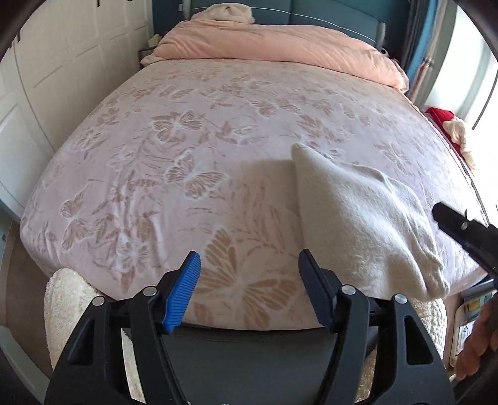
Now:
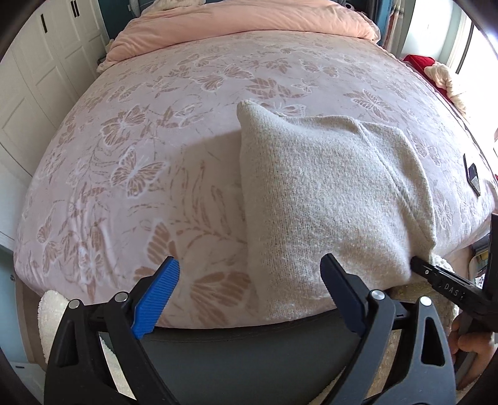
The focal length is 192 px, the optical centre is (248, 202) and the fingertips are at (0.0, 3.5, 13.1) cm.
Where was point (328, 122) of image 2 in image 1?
[361, 169]
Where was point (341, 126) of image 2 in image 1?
[371, 174]
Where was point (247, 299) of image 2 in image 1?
[292, 305]
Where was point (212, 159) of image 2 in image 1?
[270, 182]
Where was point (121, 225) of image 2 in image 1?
[177, 222]
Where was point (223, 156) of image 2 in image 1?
[278, 181]
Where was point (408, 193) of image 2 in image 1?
[417, 230]
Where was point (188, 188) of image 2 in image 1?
[249, 203]
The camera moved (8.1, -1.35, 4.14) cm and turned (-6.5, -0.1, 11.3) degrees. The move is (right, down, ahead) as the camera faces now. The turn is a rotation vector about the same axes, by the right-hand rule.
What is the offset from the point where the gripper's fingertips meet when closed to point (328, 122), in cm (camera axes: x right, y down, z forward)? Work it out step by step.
Same point in image 1: (361, 169)
Lens distortion: too large to triangulate
Depth by eye ≈ 22.9 cm
Right of the camera ≈ 10.9 cm
Down from the camera ≈ -11.0 cm
From the fingertips = (right, down, depth) − fingertips = (10.9, -11.0, 22.9) − (0.0, 3.5, 13.1) = (10.9, -14.5, 9.8) cm
Would the fingertips close on that exact spot? no
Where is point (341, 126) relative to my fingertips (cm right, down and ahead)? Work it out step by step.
Same point in image 1: (371, 174)
Lens distortion: too large to triangulate
Depth by eye ≈ 22.1 cm
Right of the camera ≈ 12.5 cm
Down from the camera ≈ -10.3 cm
From the fingertips = (right, down, depth) − fingertips = (12.5, -10.3, 22.1) − (0.0, 3.5, 13.1) = (12.5, -13.8, 9.0) cm
Would the fingertips close on that exact spot? no
